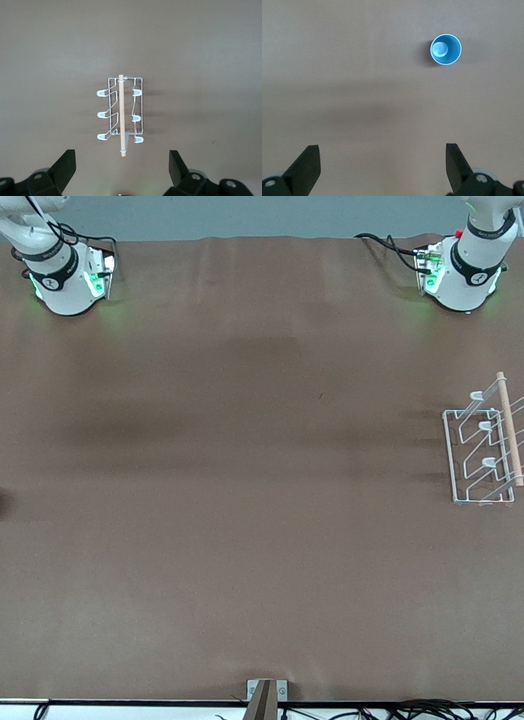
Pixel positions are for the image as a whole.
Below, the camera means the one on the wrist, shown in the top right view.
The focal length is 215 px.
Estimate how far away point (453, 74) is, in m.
0.656
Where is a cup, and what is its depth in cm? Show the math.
Location: (445, 49)
Endpoints: (434, 60), (457, 38)
Span in the image = sqrt((457 - 434)**2 + (60 - 38)**2) = 32 px
Real span ~ 9.0 cm
Distance = focal length * real span / span in the image = 215 * 9.0 / 32 = 60.5 cm
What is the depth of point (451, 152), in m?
0.137
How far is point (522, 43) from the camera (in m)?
0.632
